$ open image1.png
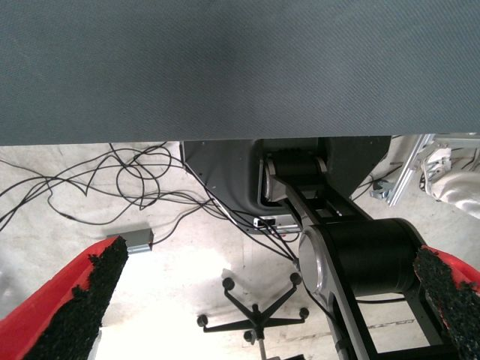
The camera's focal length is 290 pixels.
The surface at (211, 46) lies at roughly 12 cm from the camera.
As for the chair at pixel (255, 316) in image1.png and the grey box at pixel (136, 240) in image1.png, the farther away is the chair.
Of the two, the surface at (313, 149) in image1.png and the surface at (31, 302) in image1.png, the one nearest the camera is the surface at (31, 302) in image1.png.
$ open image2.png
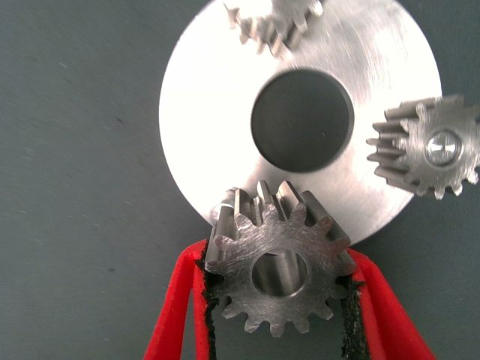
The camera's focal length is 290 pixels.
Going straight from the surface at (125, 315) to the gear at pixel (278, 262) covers 11 cm.
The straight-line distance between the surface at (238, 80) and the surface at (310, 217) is 8 cm.
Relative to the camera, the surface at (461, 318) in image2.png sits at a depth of 16 cm.
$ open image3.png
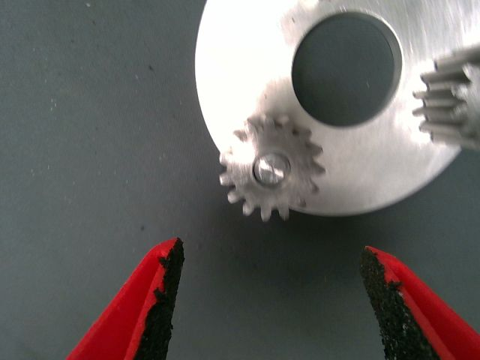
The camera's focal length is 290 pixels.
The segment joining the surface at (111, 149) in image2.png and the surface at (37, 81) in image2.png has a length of 5 cm.
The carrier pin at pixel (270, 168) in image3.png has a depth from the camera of 11 cm.
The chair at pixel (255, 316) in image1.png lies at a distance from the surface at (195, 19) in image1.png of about 171 cm.
